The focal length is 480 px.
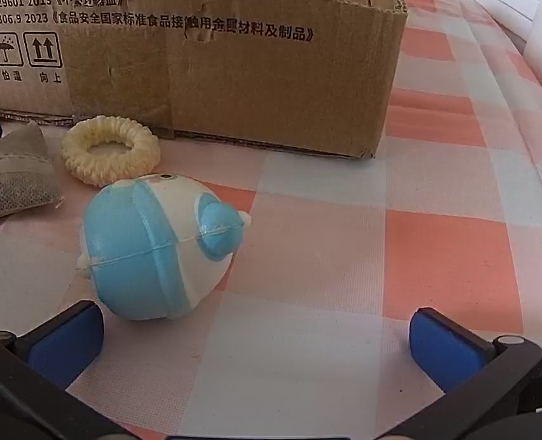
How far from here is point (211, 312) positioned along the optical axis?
0.510ft

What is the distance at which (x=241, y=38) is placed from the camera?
0.181 m

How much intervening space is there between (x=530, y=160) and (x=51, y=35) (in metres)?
0.248

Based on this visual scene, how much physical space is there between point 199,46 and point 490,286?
0.150 meters

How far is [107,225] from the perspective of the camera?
0.419ft

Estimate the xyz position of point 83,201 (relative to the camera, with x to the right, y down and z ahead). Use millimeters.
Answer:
(-78, -7, 187)

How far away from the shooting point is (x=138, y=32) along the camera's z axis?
185mm

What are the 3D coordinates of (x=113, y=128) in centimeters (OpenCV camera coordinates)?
(-7.2, -4.1, 20.7)

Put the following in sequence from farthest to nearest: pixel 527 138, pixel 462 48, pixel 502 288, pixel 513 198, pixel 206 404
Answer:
pixel 462 48 > pixel 527 138 > pixel 513 198 > pixel 502 288 > pixel 206 404

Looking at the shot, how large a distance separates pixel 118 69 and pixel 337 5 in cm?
10.1

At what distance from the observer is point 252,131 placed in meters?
0.212

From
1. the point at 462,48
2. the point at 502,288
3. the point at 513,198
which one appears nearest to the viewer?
the point at 502,288

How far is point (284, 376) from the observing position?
0.139 metres

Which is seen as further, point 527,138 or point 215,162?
point 527,138

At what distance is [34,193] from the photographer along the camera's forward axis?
0.171 m

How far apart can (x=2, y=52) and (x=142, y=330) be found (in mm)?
159

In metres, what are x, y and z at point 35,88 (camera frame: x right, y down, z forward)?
(-0.118, -0.065, 0.212)

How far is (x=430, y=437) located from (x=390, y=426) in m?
0.069

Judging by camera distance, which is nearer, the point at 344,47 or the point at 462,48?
the point at 344,47

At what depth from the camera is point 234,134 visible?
21.6 centimetres

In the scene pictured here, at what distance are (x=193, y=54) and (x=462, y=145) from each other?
14.1 cm

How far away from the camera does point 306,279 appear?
167 millimetres
